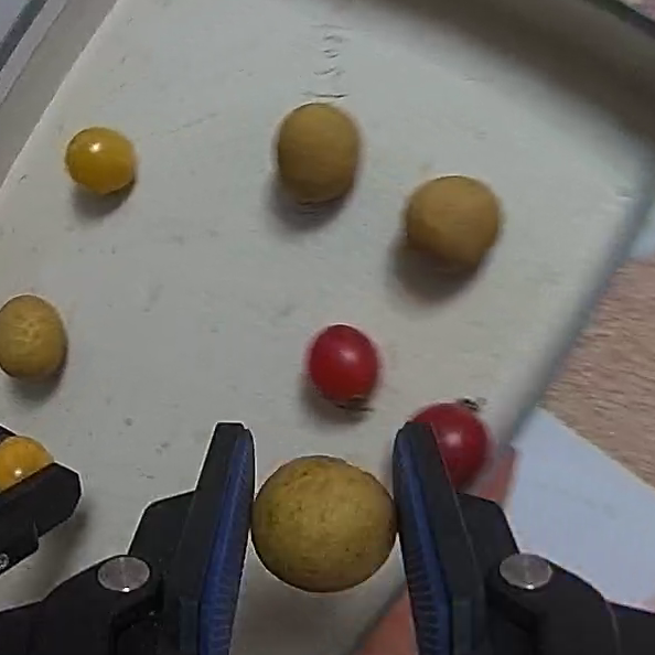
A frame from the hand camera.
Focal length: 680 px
Would the tan round fruit at pixel (321, 515) need a longer hook than the red tomato at pixel (339, 361) to pull it in to the camera?
a) yes
b) no
b
A person faces the camera. To push the red tomato at pixel (339, 361) toward the pale brown-green round fruit at pixel (27, 336), which way should they slide it, their right or left?
a) left
b) right
b
Suppose a haze effect is added that grows stronger toward the top of the picture; which of the pale brown-green round fruit at pixel (27, 336) or the tan round fruit at pixel (321, 515) looks hazier?
a) the tan round fruit
b) the pale brown-green round fruit
b
If a detector's box for the pale brown-green round fruit at pixel (27, 336) landed squarely on the red tomato at pixel (339, 361), is the box displaced to the left or right of where it belongs?
a) left
b) right
b
Tearing strips off a print of this image starting at its top, which of the pale brown-green round fruit at pixel (27, 336) or the tan round fruit at pixel (321, 515) is torn away first?
a) the tan round fruit
b) the pale brown-green round fruit
b
